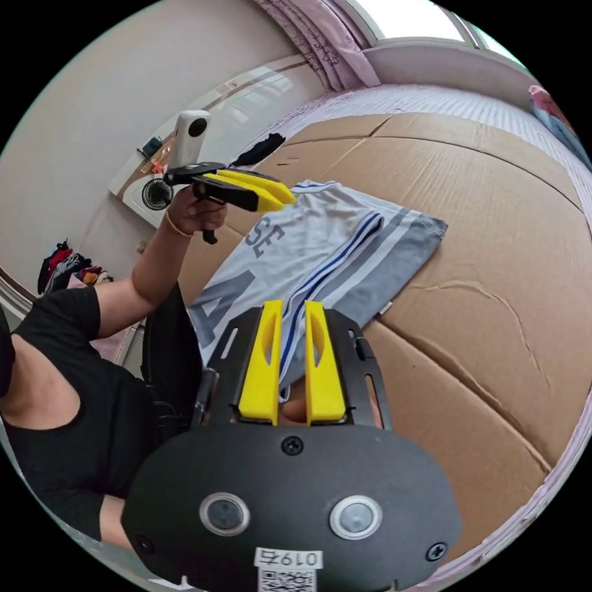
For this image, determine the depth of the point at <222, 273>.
It's about 22.8 inches away.
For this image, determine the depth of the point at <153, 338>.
It's about 27.8 inches away.
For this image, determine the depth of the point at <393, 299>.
It's about 11.3 inches away.
